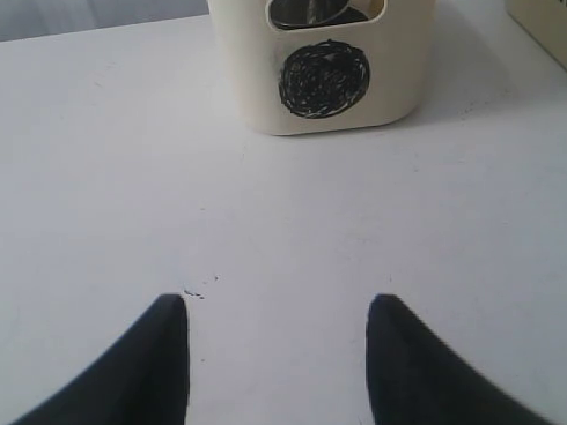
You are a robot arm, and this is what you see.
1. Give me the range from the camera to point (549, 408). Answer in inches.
10.3 inches
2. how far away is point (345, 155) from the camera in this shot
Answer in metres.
0.426 metres
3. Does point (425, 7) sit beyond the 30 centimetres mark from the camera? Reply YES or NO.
YES
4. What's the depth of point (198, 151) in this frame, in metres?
0.450 metres
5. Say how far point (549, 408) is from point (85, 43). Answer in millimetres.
600 millimetres
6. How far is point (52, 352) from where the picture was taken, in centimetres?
31.0 centimetres
